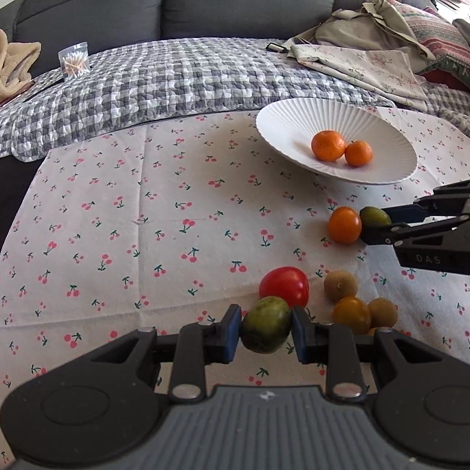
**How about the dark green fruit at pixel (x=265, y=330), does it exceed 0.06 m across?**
No

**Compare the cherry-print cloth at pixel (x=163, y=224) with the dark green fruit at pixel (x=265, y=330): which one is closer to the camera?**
dark green fruit

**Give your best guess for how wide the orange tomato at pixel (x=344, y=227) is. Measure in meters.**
0.032

